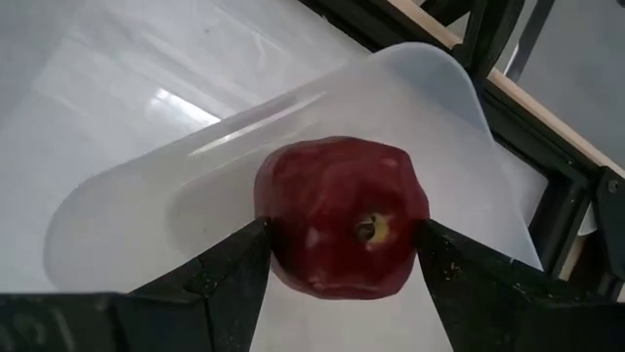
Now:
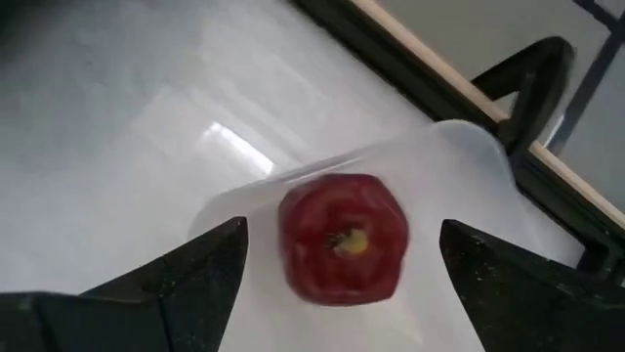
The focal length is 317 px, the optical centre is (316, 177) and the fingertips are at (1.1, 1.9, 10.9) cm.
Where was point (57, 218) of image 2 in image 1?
out of view
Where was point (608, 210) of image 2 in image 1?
[572, 137]
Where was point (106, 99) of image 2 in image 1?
out of view
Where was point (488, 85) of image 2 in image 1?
[440, 9]
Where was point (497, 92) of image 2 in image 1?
[450, 16]
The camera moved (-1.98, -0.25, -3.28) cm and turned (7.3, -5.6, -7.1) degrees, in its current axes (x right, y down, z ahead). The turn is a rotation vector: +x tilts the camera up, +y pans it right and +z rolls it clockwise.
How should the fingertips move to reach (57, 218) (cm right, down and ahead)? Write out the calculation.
Same point in image 1: out of view, so can't triangulate
Depth by eye ≈ 18.9 cm
Right of the camera ≈ -15.7 cm
Down from the camera ≈ 2.5 cm
From the fingertips = (right, down, depth) - fingertips = (-15.7, 2.5, 18.9) - (1.1, 1.9, 10.9) = (-16.8, 0.6, 8.0) cm
Would the fingertips close on that exact spot? no
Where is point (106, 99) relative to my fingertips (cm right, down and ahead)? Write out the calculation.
Same point in image 1: out of view, so can't triangulate
Depth by eye ≈ 20.3 cm
Right of the camera ≈ -13.6 cm
Down from the camera ≈ -5.1 cm
From the fingertips = (right, down, depth) - fingertips = (-13.6, -5.1, 20.3) - (1.1, 1.9, 10.9) = (-14.7, -7.0, 9.4) cm
Would the fingertips close on that exact spot? no
